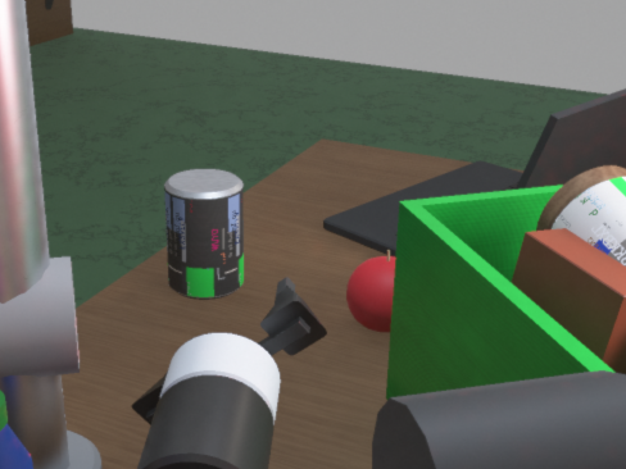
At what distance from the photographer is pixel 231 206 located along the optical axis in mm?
846

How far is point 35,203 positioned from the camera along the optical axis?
0.510 metres

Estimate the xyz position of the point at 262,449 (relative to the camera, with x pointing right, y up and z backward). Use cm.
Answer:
(-2.8, -11.8, -49.6)

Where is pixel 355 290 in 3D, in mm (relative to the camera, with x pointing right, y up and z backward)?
(38, -49, -801)

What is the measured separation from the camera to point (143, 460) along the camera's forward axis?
0.479 m

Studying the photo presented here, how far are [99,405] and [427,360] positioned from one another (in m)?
0.260

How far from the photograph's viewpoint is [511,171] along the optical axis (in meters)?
1.208

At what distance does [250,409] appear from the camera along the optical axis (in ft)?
1.663

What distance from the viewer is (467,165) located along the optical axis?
4.009ft

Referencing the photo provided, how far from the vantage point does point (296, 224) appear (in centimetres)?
105.0

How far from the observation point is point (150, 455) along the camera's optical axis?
1.556ft

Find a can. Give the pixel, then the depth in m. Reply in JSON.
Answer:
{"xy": [204, 233], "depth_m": 0.843}
